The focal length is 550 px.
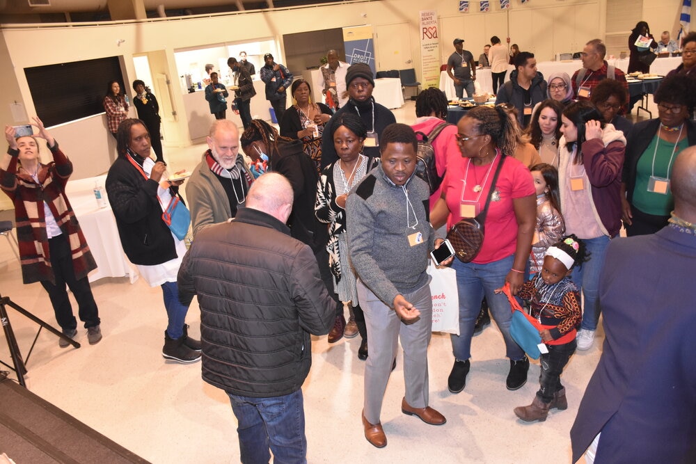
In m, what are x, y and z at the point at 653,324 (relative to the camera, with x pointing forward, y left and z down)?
(1.50, -0.84, 0.26)

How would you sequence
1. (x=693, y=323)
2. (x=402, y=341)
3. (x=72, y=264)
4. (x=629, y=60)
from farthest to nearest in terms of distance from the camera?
(x=629, y=60) > (x=72, y=264) > (x=402, y=341) > (x=693, y=323)

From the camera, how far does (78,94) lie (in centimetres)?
1053

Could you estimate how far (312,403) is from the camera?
3.34 meters

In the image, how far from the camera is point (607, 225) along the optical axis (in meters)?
3.25

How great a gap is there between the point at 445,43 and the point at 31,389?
1510cm

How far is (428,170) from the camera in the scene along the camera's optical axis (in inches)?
141

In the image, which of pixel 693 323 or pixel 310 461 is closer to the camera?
pixel 693 323

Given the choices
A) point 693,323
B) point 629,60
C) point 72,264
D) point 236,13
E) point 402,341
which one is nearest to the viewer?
point 693,323

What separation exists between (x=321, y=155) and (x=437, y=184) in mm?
832

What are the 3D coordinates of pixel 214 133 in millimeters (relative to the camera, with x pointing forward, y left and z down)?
(3215, 790, -583)

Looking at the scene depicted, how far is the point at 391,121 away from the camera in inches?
157

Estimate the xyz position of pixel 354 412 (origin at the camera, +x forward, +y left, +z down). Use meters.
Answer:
(3.23, -0.04, 1.07)

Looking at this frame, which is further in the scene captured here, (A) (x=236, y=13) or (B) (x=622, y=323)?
(A) (x=236, y=13)

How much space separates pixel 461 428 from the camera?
2979 millimetres

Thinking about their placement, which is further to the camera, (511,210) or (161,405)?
(161,405)

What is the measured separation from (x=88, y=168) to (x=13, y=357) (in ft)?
23.7

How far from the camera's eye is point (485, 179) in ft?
9.13

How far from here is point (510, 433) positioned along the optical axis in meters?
2.90

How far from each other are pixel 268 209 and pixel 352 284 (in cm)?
128

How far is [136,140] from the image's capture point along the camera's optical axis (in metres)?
3.40

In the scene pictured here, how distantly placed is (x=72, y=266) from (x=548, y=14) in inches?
635

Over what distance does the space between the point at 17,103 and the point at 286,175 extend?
7.13 meters
